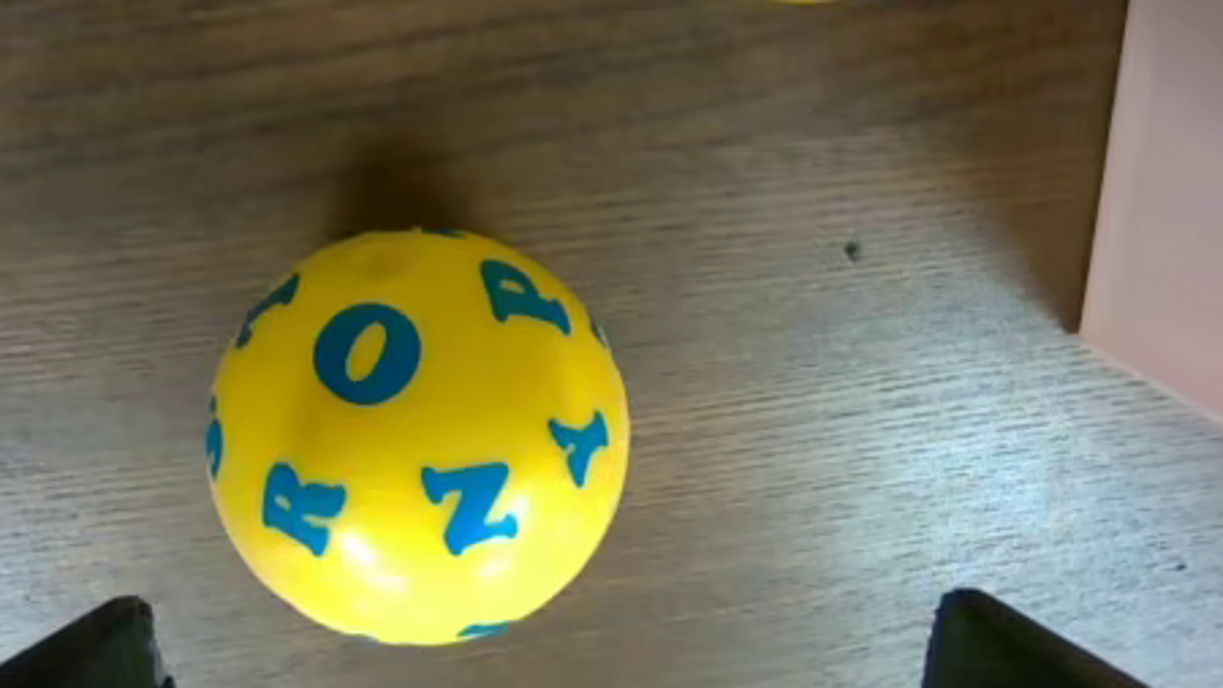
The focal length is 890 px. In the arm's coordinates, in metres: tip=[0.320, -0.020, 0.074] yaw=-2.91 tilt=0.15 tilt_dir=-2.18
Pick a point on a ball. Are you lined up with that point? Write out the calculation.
Ball: pixel (422, 417)
Going straight down, the gripper lands at: (525, 510)
Error right in the picture ~ -0.013 m
Error up in the picture ~ 0.013 m
Picture right, in the arm's axes = (cos(yaw), sin(yaw)) = (cos(-2.91), sin(-2.91)) = (-0.973, -0.230)
Picture up, in the arm's axes = (-sin(yaw), cos(yaw)) = (0.230, -0.973)
Move = error right * picture right + error up * picture up = -0.013 * (-0.973, -0.230) + 0.013 * (0.230, -0.973) = (0.016, -0.010) m
Target = tip + move = (0.320, -0.020) + (0.016, -0.010) = (0.336, -0.030) m
Distance to move = sqrt(0.016**2 + (-0.010)**2) = 0.019 m
Lined up (within 0.02 m)? 0.019 < 0.02, so yes
